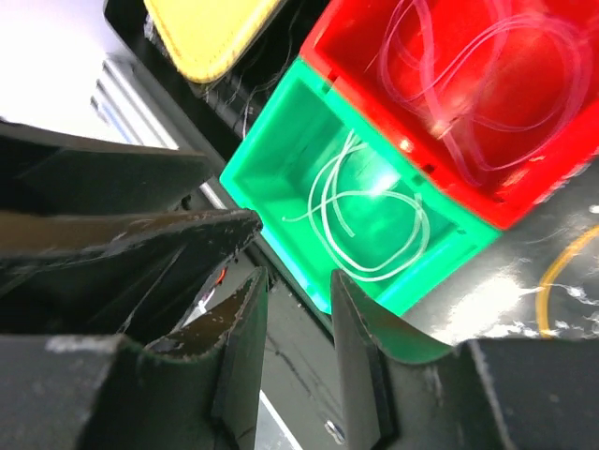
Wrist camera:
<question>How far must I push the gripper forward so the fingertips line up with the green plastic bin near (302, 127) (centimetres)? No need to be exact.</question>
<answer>19 centimetres</answer>
